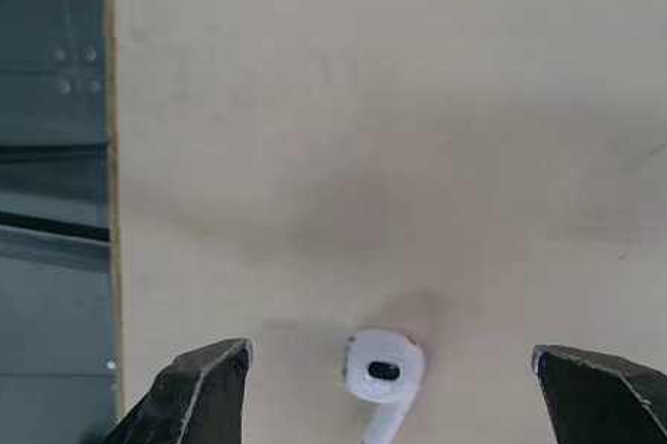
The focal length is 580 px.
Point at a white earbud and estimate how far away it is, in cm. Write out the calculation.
Pixel: (384, 363)
Opposite edges: (350, 391), (417, 391)
Size in pixels = 417 - 350 = 67 px
Actual size ≈ 1.4 cm
Distance from the camera = focal length · actual size / size in pixels = 580 · 1.4 / 67 = 12.1 cm
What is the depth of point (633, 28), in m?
0.098
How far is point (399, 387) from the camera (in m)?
0.120
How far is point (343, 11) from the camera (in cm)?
9.9
